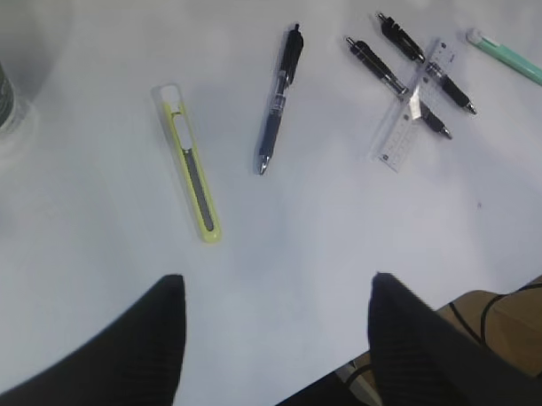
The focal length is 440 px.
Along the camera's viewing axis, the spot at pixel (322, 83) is 407 millimetres out.
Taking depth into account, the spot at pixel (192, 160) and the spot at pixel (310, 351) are 184 millimetres apart.
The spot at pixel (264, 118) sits 380 millimetres from the camera.
